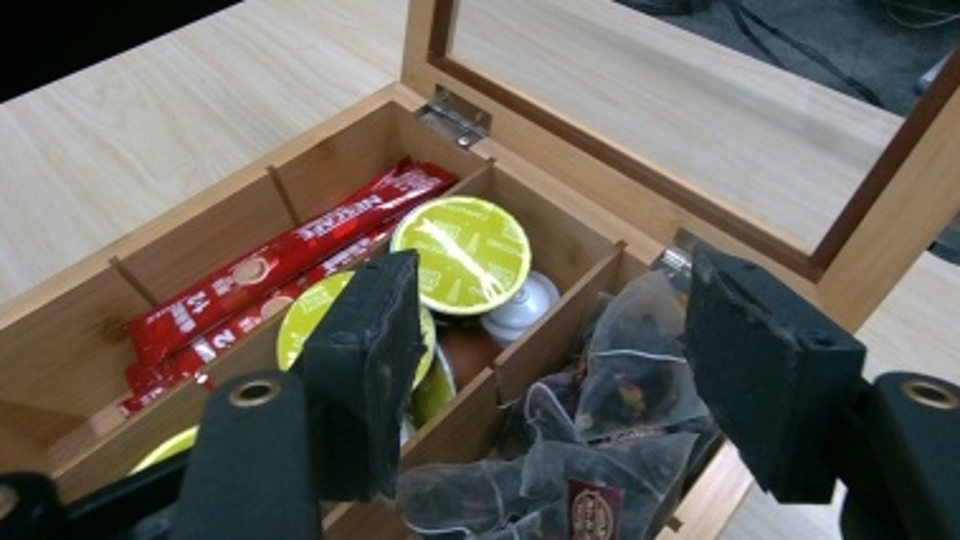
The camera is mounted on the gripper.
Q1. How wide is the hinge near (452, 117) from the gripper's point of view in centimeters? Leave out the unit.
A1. 1.9

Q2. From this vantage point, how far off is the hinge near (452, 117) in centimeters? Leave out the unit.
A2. 26.0

